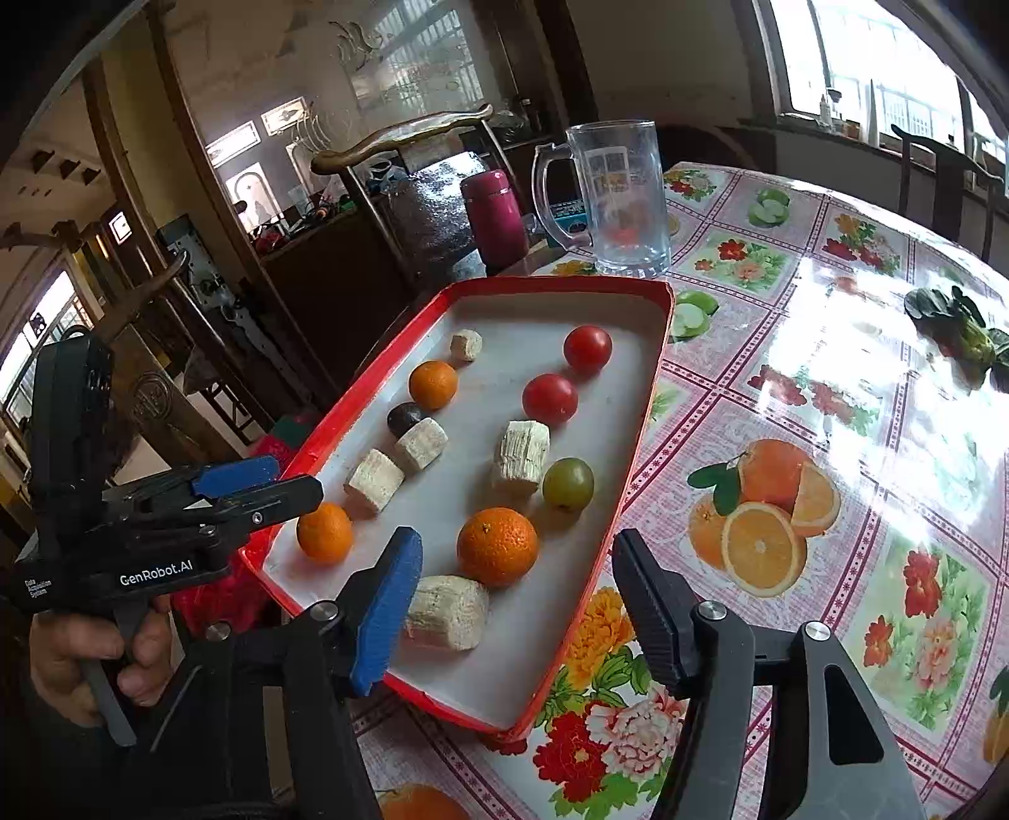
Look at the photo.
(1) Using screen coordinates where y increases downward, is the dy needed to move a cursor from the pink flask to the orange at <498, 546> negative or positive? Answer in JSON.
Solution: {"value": "positive"}
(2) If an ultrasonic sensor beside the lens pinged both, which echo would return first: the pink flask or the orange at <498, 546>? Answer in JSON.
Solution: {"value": "the orange"}
